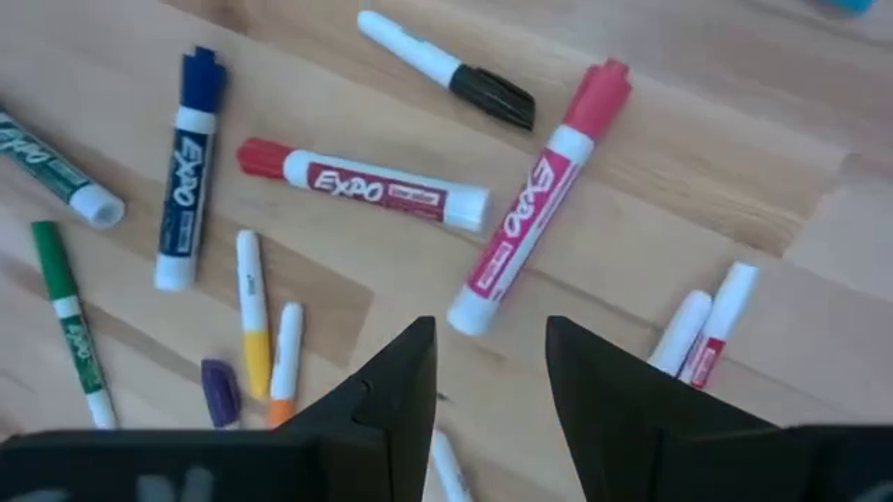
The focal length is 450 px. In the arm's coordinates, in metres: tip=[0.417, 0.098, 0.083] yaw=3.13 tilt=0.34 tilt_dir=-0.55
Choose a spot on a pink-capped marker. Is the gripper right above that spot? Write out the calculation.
Pink-capped marker: pixel (535, 191)
Where the gripper would land: (531, 262)
Gap right in the image ≈ 0.002 m
Gap up in the image ≈ 0.029 m
Image right, in the arm's axes = (cos(yaw), sin(yaw)) = (cos(3.13), sin(3.13)) = (-1.000, 0.012)
Image up, in the arm's axes = (-sin(yaw), cos(yaw)) = (-0.012, -1.000)
Move = gap right × image right + gap up × image up = 0.002 × (-1.000, 0.012) + 0.029 × (-0.012, -1.000) = (-0.002, -0.029) m
New position = tip + move = (0.417, 0.098) + (-0.002, -0.029) = (0.415, 0.069) m
Distance to move = √((-0.002)² + (-0.029)²) = 0.029 m
Lined up (within 0.02 m)? 0.029 ≥ 0.02, so no
